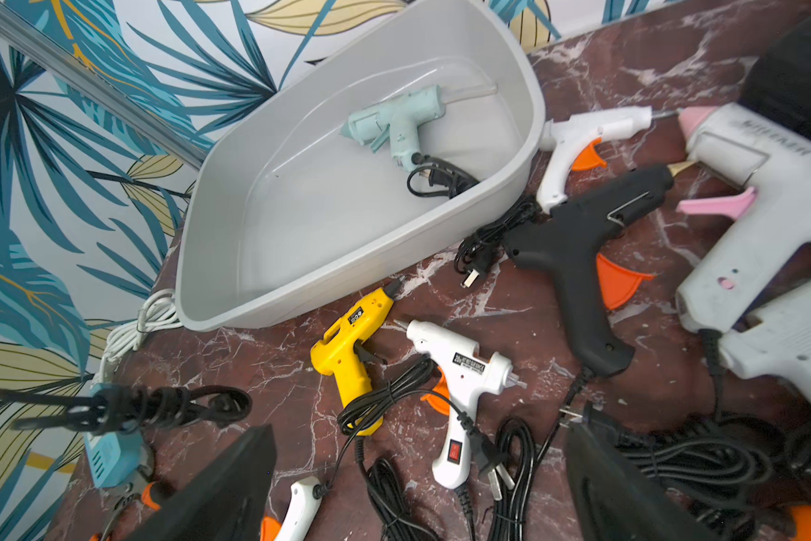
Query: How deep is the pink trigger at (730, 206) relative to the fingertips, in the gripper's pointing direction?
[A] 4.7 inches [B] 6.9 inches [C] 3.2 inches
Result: B
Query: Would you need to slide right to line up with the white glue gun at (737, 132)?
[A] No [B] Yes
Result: B
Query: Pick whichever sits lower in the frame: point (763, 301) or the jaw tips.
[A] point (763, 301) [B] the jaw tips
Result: B
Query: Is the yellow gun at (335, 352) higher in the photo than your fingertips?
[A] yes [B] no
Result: A
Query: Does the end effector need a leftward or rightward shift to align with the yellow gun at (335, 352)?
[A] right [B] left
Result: B
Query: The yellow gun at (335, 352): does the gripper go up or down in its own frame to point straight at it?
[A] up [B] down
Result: B
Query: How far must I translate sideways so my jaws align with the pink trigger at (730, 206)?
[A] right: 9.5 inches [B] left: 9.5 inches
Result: A
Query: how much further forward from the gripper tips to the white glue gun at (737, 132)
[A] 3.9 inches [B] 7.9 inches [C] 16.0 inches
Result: B
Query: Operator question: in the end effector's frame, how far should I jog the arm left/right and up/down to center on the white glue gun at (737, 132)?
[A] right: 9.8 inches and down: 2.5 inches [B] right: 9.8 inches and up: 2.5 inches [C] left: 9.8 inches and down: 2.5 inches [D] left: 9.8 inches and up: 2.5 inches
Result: B
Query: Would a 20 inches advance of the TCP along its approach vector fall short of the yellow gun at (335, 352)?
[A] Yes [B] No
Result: B
